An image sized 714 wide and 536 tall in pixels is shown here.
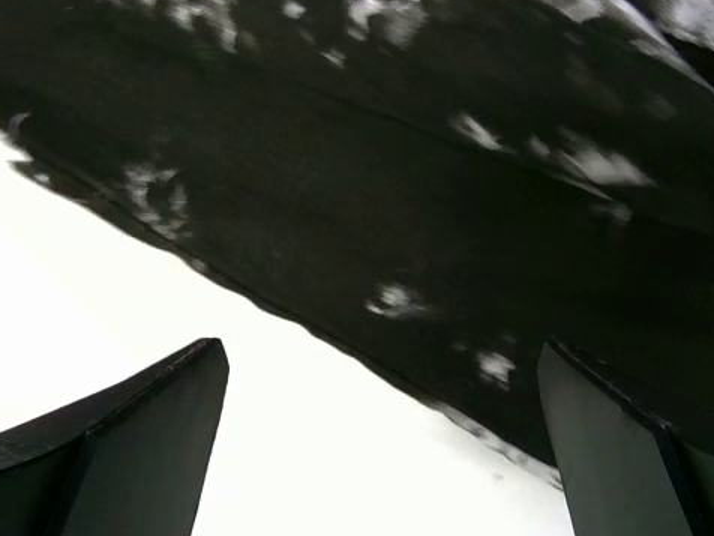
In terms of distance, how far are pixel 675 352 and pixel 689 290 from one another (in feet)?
0.085

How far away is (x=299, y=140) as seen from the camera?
24.5 cm

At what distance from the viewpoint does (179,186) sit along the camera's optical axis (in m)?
0.263

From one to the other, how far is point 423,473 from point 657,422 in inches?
7.86

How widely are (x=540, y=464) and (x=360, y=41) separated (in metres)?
0.194

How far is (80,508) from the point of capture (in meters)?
0.082

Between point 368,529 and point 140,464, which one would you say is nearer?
point 140,464

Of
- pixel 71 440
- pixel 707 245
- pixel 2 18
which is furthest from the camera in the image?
pixel 2 18

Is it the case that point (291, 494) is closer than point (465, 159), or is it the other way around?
point (465, 159)

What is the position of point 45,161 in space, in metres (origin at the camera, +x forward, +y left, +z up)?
(0.275, 0.143, 0.049)

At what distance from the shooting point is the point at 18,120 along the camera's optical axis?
271 mm

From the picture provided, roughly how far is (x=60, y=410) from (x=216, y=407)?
47mm

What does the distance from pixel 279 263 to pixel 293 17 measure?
100 mm

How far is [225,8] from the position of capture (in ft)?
0.773

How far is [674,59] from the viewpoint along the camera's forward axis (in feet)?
0.679

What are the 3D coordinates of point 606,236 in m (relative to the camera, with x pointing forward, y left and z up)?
(0.228, -0.098, 0.012)

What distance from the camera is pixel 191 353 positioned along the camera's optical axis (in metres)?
0.133

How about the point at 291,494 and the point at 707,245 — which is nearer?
the point at 707,245

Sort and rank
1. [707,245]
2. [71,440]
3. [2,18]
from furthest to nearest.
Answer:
[2,18]
[707,245]
[71,440]

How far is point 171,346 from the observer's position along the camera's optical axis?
28.6cm

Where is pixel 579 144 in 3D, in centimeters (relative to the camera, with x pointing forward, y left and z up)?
(21.9, -8.4, 4.6)

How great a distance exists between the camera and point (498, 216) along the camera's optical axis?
0.235 metres

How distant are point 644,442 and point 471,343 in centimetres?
16.4
